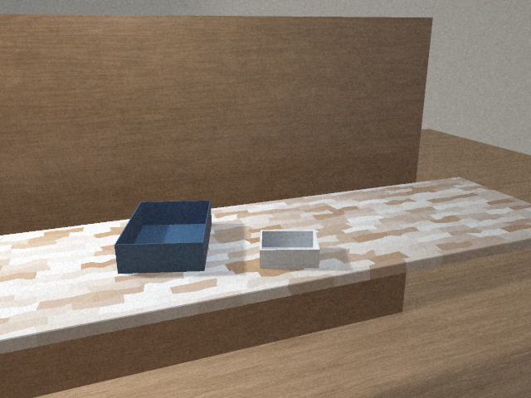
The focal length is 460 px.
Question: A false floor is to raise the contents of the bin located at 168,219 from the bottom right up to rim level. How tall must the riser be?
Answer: ~0.072 m

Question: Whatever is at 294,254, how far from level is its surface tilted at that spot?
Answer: ~90°

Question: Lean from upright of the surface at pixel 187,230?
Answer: ~90°

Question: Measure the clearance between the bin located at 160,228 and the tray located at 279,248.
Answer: ~0.131 m

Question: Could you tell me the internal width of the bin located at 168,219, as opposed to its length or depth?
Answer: ~0.197 m

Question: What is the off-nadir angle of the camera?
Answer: ~71°

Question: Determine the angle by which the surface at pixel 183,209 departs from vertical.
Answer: ~0°

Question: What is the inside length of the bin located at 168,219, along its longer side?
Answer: ~0.290 m

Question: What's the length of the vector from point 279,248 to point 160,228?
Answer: ~0.367 m

